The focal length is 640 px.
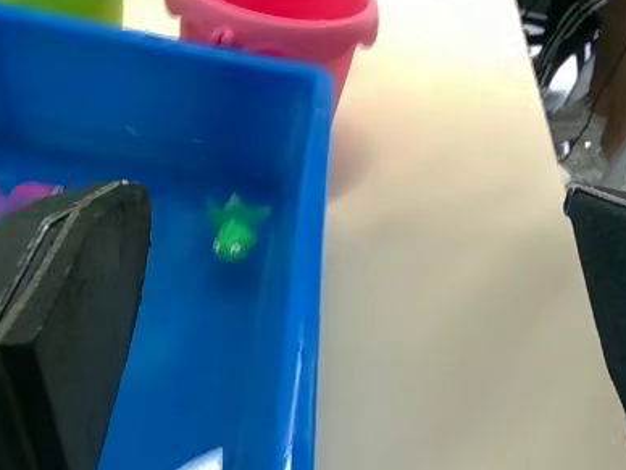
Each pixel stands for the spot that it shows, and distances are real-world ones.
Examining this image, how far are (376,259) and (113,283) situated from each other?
0.803ft

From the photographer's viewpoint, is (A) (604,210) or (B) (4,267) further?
(A) (604,210)

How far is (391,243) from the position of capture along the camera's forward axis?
1.090 ft

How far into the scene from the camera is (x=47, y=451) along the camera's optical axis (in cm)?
6.5

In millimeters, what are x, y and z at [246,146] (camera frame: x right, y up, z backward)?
(-34, 44, -317)

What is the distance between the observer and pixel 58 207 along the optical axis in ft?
0.25

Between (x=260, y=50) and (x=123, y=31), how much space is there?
0.210ft

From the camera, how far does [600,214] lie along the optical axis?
0.09 meters

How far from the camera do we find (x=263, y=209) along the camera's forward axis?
0.31 m

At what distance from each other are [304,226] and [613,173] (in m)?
1.33

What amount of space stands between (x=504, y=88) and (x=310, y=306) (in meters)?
0.38

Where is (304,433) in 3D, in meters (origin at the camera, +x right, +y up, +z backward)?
(-0.002, -0.051, -0.162)

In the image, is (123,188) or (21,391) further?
(123,188)

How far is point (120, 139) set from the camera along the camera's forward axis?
0.32 metres

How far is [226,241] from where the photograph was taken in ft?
0.95

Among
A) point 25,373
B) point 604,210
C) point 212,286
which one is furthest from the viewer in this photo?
point 212,286

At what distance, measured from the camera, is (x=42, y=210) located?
0.249 feet

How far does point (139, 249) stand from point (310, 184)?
0.497 feet

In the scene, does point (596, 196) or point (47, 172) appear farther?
point (47, 172)

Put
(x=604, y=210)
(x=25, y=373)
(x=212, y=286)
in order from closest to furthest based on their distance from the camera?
(x=25, y=373) → (x=604, y=210) → (x=212, y=286)

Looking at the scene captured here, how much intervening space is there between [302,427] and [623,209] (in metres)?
0.11

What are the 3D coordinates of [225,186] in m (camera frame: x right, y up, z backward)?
(-0.045, 0.024, -0.321)

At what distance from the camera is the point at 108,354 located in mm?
79
